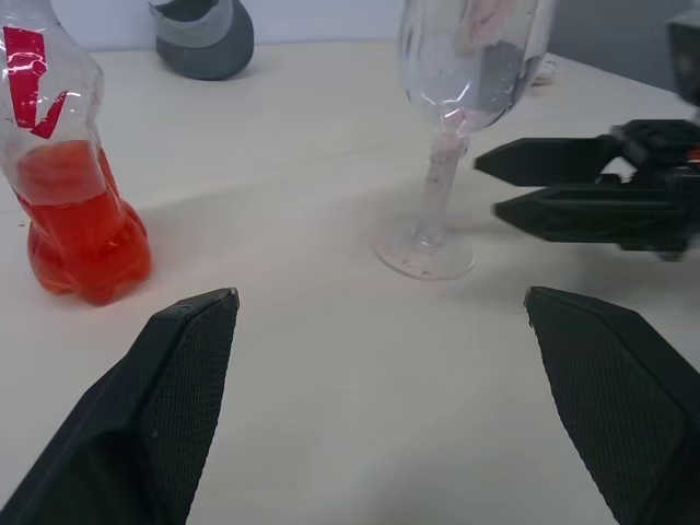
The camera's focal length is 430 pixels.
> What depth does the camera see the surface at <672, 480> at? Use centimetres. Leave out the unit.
6
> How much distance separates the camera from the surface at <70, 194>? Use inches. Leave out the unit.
7
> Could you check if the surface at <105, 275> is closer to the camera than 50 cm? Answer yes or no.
Yes
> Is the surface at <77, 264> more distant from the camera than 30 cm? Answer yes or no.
No
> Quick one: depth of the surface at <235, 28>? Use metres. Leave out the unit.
0.48
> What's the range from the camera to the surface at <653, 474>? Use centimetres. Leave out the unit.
6
